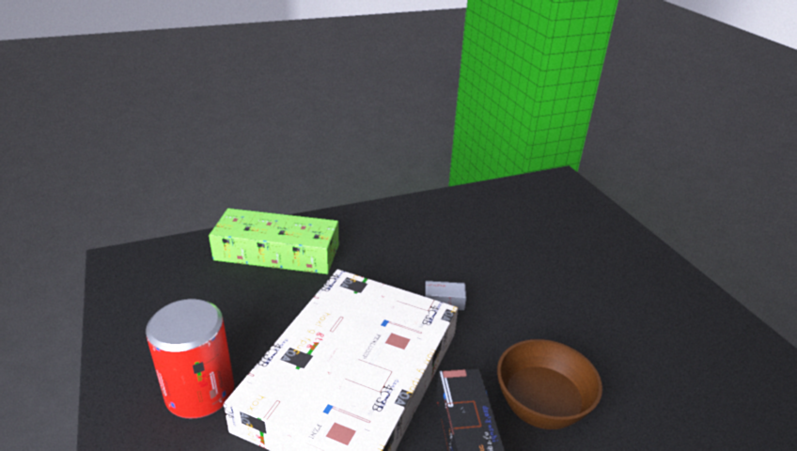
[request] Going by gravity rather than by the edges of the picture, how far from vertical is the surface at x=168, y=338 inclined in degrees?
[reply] 89 degrees
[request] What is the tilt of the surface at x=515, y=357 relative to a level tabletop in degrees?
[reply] 69 degrees
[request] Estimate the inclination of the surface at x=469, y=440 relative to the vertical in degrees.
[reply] 90 degrees
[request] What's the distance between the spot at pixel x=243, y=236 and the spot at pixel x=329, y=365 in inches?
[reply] 11 in
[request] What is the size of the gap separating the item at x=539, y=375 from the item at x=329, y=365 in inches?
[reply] 3 in
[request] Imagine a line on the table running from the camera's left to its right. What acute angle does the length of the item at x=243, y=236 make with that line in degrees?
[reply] 8 degrees
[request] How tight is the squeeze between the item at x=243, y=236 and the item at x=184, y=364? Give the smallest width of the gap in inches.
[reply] 8 in
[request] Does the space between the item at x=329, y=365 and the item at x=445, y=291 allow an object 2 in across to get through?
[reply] nope
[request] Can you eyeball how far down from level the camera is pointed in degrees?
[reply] 35 degrees
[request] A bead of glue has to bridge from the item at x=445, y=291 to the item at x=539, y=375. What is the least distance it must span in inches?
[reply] 4 in
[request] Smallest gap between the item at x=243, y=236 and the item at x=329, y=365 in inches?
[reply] 2 in
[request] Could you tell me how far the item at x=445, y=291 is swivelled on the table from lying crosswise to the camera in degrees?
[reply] 3 degrees
